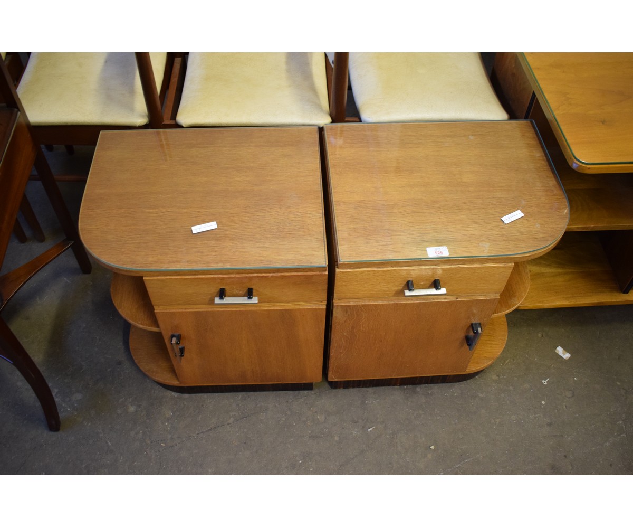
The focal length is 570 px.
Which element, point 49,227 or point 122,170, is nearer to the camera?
point 122,170

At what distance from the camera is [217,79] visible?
61.9 inches

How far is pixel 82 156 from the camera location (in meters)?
2.08

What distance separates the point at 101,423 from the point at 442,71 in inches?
52.2

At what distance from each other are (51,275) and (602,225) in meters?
1.60

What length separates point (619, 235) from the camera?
1.67 metres

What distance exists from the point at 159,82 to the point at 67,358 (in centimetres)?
82

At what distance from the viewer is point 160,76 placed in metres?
1.63

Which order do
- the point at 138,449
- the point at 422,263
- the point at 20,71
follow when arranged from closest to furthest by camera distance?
1. the point at 422,263
2. the point at 138,449
3. the point at 20,71

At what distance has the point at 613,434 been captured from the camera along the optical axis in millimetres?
1506

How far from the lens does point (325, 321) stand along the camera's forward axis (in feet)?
4.69

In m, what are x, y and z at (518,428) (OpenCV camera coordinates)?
(0.53, 0.43, 1.52)

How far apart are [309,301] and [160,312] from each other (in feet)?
1.07

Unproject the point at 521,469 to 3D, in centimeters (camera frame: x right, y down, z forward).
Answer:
(52, 52, 145)

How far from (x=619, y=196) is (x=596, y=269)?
0.84 ft

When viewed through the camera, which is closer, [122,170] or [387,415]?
[122,170]

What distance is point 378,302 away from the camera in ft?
4.11

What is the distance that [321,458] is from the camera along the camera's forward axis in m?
1.46

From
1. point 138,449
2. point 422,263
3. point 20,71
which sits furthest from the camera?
point 20,71

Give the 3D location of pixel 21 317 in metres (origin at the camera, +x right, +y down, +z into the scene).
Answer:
(-0.87, 0.16, 1.70)

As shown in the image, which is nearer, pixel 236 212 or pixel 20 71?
pixel 236 212

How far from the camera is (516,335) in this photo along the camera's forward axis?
1691mm
